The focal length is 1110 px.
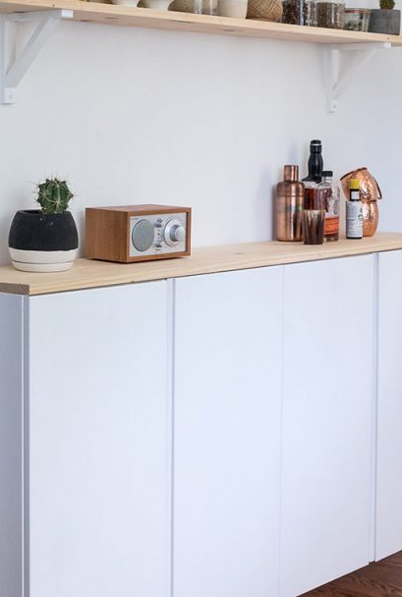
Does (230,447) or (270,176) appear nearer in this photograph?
(230,447)

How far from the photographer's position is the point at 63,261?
2.16 metres

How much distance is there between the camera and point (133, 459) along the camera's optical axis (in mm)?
2193

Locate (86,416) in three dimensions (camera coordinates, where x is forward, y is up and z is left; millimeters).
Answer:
(2086, -219, 212)

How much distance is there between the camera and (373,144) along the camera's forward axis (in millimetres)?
3344

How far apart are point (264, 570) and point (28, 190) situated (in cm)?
101

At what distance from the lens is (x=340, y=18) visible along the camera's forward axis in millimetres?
2886

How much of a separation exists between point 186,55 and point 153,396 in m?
0.90

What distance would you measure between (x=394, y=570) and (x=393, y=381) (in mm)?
626

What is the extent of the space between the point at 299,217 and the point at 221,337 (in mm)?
648

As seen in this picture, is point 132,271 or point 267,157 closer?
point 132,271

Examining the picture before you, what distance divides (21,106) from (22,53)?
0.13 metres

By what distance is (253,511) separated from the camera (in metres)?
2.50

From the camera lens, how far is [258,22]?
8.39 ft

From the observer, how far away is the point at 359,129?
10.8 ft

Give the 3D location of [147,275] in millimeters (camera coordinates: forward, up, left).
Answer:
(2189, 45, 104)

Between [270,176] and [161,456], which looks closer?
[161,456]

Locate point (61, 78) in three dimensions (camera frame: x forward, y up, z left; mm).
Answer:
(2367, 474, 300)

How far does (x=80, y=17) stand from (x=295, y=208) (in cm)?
90

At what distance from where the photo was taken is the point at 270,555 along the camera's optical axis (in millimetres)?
2574

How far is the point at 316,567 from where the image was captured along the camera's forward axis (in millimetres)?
2730
